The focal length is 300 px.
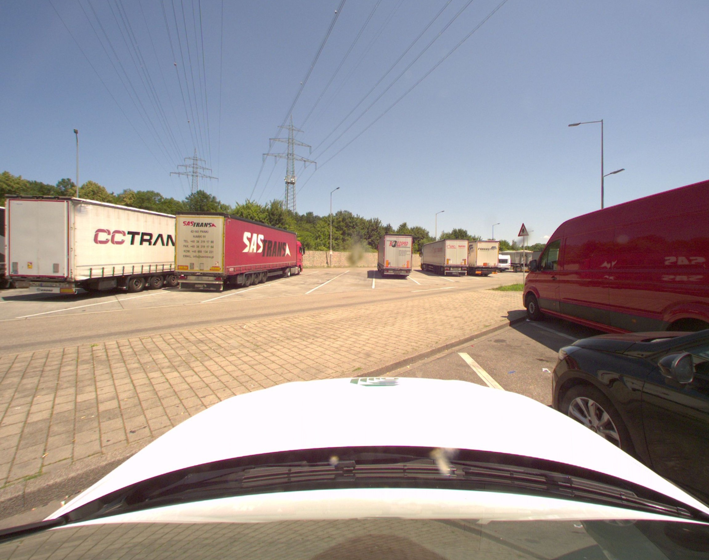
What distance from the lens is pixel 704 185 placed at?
133 inches

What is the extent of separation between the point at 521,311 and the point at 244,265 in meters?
14.5

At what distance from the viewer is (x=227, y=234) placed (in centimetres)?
1557

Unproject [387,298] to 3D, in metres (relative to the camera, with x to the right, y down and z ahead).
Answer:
(1.48, 0.78, 12.90)

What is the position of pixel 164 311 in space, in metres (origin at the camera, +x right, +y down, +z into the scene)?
(-6.22, 1.00, 10.28)

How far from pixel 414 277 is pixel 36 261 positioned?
2544 cm

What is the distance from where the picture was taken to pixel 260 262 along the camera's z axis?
66.1 feet

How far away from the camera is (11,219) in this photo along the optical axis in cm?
1201

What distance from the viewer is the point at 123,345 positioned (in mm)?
5390

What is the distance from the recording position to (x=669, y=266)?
3784 millimetres

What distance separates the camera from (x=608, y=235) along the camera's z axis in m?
4.96

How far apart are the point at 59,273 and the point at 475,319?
49.6 feet

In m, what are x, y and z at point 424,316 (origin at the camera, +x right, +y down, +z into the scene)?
(1.87, 0.96, 7.86)

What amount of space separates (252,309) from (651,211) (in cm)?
1021

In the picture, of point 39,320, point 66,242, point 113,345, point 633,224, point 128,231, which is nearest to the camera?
point 633,224

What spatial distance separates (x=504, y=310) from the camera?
8.79 metres

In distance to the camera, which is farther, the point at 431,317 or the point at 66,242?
the point at 66,242

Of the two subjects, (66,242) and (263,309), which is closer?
(263,309)

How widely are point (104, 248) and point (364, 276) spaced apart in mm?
19974

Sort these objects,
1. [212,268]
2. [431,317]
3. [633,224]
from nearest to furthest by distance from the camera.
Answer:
[633,224]
[431,317]
[212,268]

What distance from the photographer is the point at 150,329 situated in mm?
7363

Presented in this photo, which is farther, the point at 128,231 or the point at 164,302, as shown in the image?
the point at 128,231

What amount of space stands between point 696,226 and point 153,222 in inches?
764
